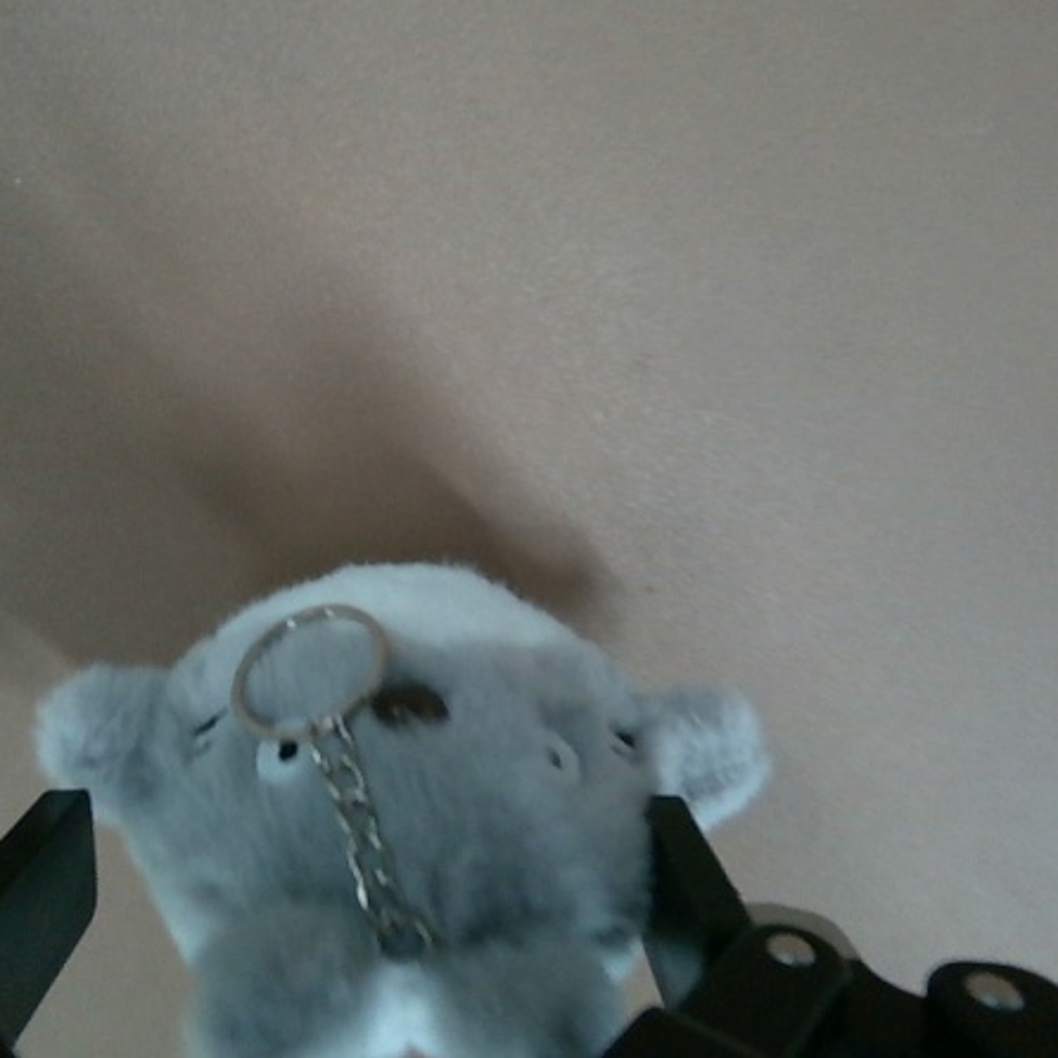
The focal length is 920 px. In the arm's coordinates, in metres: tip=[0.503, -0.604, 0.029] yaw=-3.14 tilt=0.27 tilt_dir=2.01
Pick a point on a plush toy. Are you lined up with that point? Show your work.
Plush toy: at (375, 798)
Going straight down, the gripper lands at: (354, 725)
Error right in the picture ≈ 0.001 m
Error up in the picture ≈ 0.030 m (measured in the arm's xy plane; from this camera angle, the point appears below the landing spot)
Picture right, in the arm's axes = (cos(yaw), sin(yaw)) = (cos(-3.14), sin(-3.14)) = (-1.000, -0.002)
Picture up, in the arm's axes = (-sin(yaw), cos(yaw)) = (0.002, -1.000)
Move = error right * picture right + error up * picture up = 0.001 * (-1.000, -0.002) + 0.030 * (0.002, -1.000) = (-0.001, -0.030) m
Target = tip + move = (0.503, -0.604) + (-0.001, -0.030) = (0.502, -0.634) m
Length of the move = sqrt((-0.001)^2 + (-0.030)^2) = 0.030 m
Lined up (within 0.02 m)? 0.030 >= 0.02, so no
